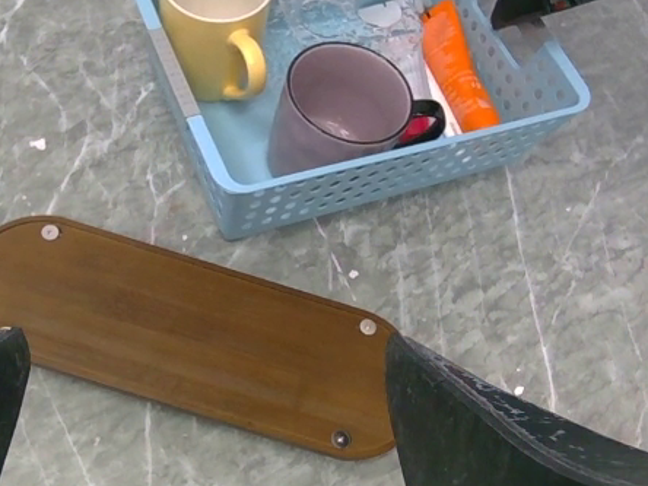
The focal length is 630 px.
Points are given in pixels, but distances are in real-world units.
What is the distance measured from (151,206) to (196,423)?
0.543 feet

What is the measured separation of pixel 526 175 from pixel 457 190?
67 mm

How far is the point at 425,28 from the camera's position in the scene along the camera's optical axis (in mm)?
584

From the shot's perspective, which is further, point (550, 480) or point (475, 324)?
point (475, 324)

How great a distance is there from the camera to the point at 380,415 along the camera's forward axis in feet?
1.326

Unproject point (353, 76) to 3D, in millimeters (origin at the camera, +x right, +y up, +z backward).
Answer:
(20, 120, -472)

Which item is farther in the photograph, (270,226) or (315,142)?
(270,226)

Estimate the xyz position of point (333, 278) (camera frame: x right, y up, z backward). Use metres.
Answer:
(0.006, -0.026, -0.472)

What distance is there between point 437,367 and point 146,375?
293 millimetres

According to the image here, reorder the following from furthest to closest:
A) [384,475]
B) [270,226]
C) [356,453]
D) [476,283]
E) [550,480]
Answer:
[476,283] > [270,226] > [384,475] > [356,453] > [550,480]

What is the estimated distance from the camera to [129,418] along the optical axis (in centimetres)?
38.7

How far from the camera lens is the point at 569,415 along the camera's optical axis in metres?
0.469

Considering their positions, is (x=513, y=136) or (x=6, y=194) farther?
(x=513, y=136)

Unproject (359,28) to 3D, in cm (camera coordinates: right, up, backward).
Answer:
(2.9, 19.1, -58.1)

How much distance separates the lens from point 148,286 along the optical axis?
0.403 meters

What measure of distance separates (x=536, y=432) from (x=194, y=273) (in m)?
0.344

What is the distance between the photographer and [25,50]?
1.633ft

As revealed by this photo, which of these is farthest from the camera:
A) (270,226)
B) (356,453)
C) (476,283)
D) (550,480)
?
(476,283)

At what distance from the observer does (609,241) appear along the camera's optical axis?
55.2 centimetres

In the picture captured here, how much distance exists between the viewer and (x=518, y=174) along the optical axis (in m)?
0.562

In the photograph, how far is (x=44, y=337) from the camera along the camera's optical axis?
1.214 ft

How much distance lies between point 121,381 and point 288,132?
0.200m

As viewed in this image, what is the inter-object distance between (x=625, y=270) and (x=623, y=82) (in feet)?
0.682
